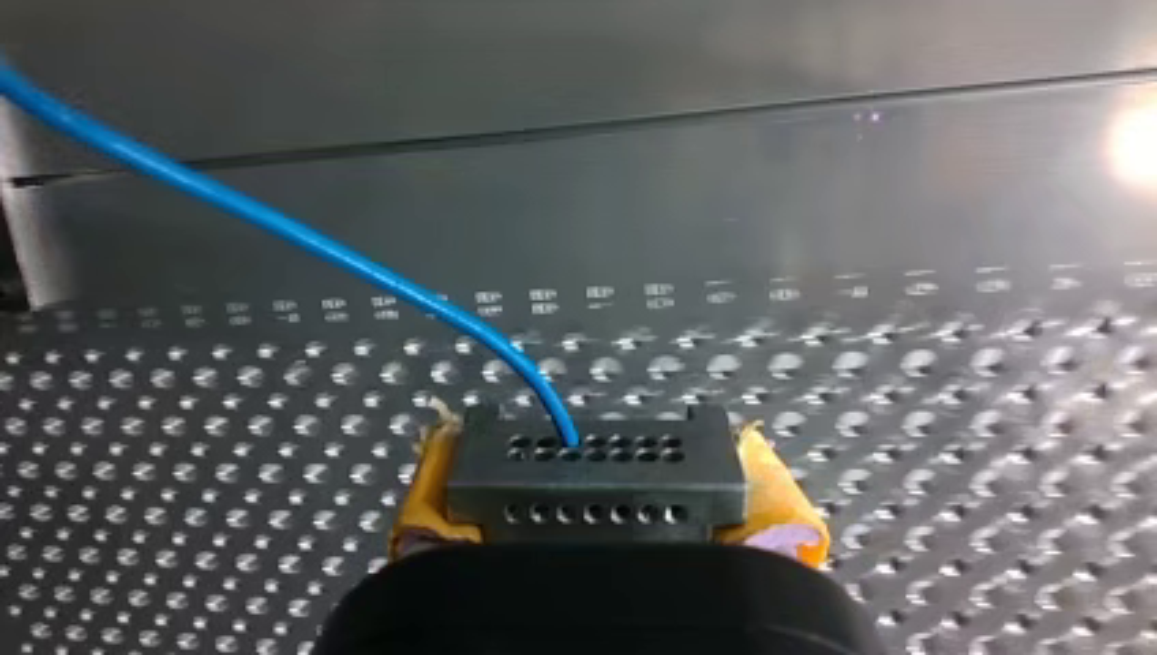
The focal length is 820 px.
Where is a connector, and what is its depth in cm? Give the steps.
Pixel: (596, 462)
Edge pixels: (448, 473), (740, 473)
Size in pixels = 740 - 448 = 292 px
Actual size: about 4.1 cm
Distance = focal length * actual size / size in pixels = 820 * 4.1 / 292 = 11.5 cm
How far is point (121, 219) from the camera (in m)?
0.31
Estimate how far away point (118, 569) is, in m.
0.36
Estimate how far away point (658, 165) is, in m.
0.26
